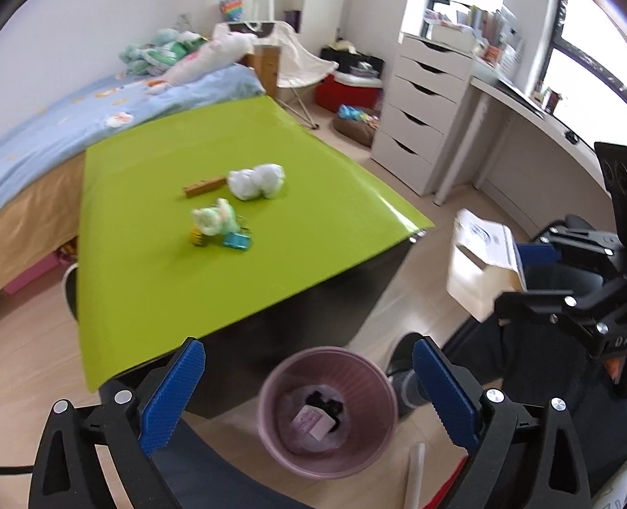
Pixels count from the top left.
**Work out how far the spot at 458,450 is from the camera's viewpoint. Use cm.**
44.4

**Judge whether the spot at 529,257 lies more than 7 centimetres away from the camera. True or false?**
True

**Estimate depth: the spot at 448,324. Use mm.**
686

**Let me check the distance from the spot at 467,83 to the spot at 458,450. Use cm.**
115.8

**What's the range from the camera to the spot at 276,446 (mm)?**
294

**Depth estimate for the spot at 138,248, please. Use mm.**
251

